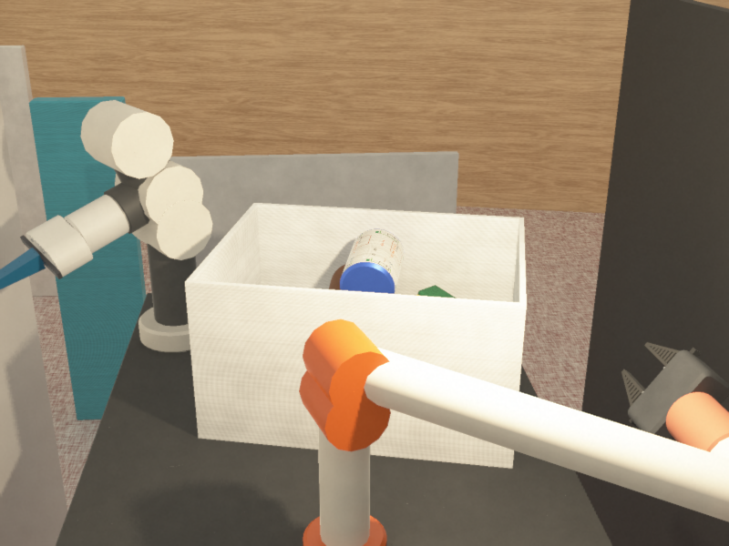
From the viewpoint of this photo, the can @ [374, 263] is 112 centimetres away.
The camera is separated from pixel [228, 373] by 107 centimetres.
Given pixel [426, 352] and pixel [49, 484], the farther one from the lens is pixel [49, 484].
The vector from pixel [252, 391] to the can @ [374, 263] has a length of 23 centimetres.
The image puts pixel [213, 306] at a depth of 103 centimetres.
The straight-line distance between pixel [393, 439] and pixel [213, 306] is 27 centimetres.
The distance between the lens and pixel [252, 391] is 107 centimetres.
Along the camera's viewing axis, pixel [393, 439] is 106 centimetres out.
